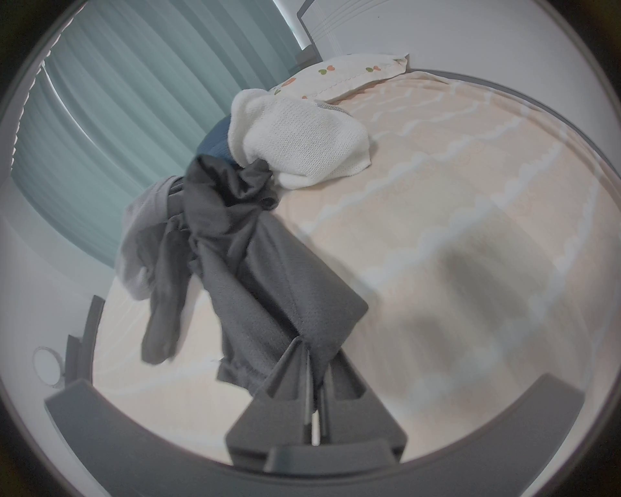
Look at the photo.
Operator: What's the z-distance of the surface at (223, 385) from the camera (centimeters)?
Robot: 10.8
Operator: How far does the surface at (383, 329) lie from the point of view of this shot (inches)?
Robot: 3.5
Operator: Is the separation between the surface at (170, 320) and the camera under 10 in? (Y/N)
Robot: Y.
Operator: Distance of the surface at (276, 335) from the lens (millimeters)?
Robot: 95
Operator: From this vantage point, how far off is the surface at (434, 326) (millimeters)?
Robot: 76
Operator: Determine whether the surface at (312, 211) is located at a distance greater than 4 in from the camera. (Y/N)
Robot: Y.
